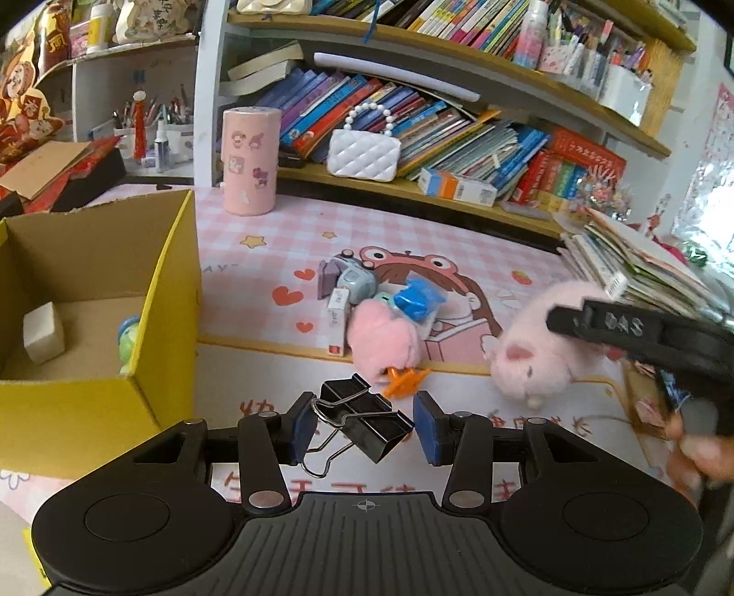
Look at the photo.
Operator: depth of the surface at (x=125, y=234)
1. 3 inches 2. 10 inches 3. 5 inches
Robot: 2.
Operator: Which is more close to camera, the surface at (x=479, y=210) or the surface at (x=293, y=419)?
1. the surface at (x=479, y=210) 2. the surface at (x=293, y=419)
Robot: 2.
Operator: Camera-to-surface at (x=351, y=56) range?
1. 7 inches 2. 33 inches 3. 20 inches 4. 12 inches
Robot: 3.
